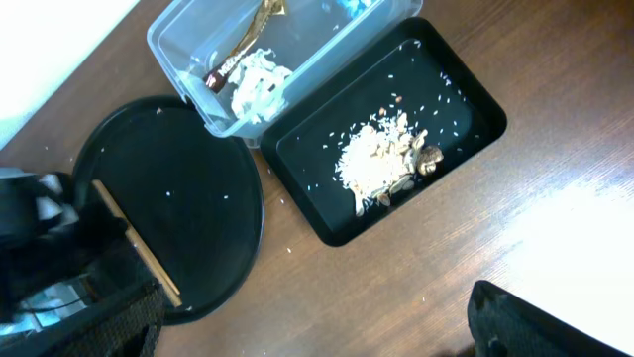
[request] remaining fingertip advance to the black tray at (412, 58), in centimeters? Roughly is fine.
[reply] Roughly 39cm
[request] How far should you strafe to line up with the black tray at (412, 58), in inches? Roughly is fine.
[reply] Right by 5in
